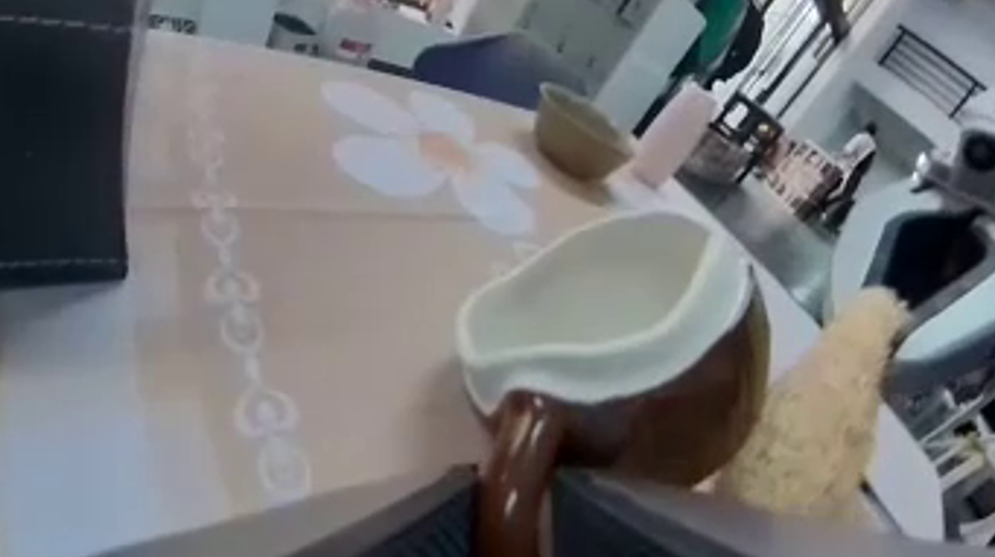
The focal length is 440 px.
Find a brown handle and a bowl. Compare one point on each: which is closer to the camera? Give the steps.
Brown handle: pixel (512, 494), depth ≈ 9.9 cm
Bowl: pixel (576, 138), depth ≈ 37.4 cm
Compare the depths: 9.9 < 37.4
Closer to the camera: brown handle
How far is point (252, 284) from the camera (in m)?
0.15
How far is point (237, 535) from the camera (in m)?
0.06
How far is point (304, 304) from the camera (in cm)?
15.7
